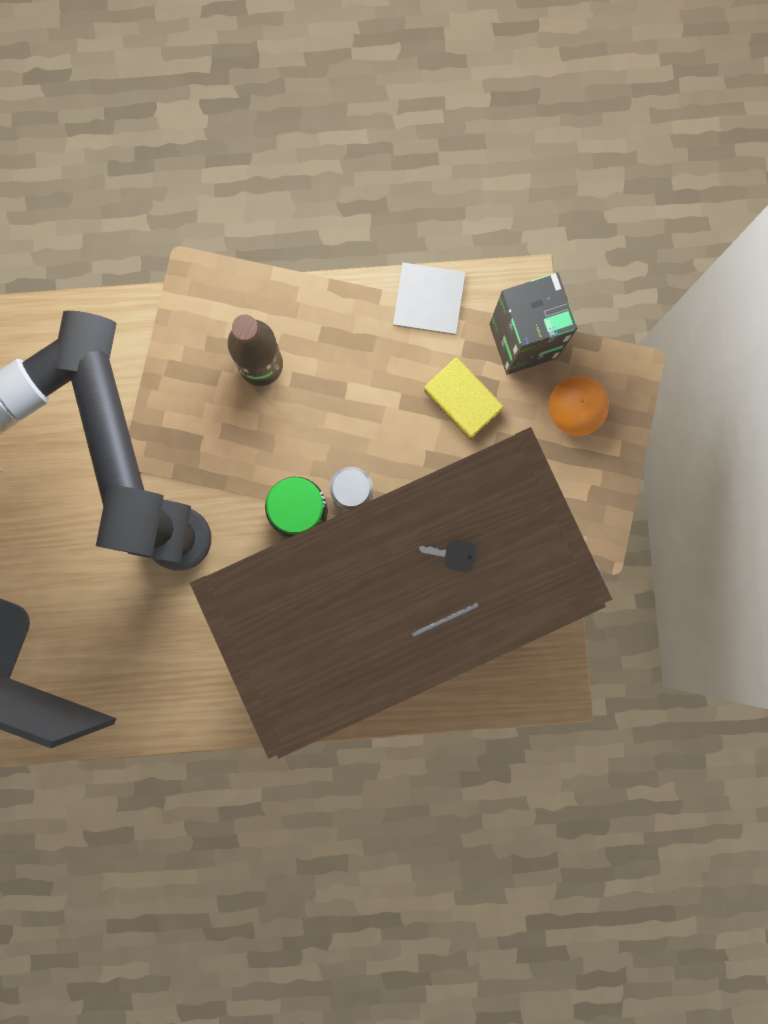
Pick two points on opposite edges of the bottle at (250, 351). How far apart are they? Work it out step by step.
Actual size ≈ 5.8 cm
Endpoints: (233, 360), (275, 339)
Size in the image = √((275 − 233)² + (360 − 339)²) = 47 px
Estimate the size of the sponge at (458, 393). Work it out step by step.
Actual size ≈ 9.1 cm
Endpoints: (439, 373), (487, 423)
Size in the image = √((487 − 439)² + (423 − 373)²) = 69 px
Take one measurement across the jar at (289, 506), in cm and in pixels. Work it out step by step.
Actual size ≈ 7.4 cm
Endpoints: (267, 516), (321, 492)
Size in the image = √((321 − 267)² + (516 − 492)²) = 59 px
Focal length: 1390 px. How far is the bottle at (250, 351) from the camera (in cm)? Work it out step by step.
Depth = focal length × actual size / size in the image = 1390 × 5.8 / 47 = 171.5 cm
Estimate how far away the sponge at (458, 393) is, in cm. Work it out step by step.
Depth = focal length × actual size / size in the image = 1390 × 9.1 / 69 = 183.3 cm
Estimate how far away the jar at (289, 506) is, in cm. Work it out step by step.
Depth = focal length × actual size / size in the image = 1390 × 7.4 / 59 = 174.3 cm
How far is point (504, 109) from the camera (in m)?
2.72
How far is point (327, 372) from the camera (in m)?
1.86
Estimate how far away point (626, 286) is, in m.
2.69
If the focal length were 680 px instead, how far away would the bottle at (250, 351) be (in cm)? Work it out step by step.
Depth = focal length × actual size / size in the image = 680 × 5.8 / 47 = 83.9 cm
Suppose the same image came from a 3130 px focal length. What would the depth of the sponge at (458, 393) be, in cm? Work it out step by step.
Depth = focal length × actual size / size in the image = 3130 × 9.1 / 69 = 412.8 cm
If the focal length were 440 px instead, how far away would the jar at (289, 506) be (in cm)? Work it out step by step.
Depth = focal length × actual size / size in the image = 440 × 7.4 / 59 = 55.2 cm
